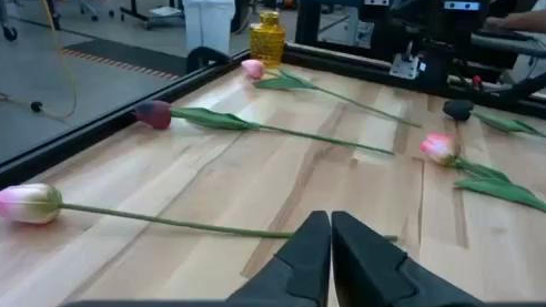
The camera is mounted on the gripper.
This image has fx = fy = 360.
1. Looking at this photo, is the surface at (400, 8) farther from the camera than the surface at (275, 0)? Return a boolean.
False
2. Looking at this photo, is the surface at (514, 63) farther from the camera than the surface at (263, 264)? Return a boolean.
True
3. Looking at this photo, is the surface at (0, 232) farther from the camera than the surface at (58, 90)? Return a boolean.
False
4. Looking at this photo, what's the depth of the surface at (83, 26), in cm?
399.4
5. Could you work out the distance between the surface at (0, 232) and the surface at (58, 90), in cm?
264.5
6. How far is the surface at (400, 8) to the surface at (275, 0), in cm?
78.1
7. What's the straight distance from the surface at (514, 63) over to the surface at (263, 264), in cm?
94.2
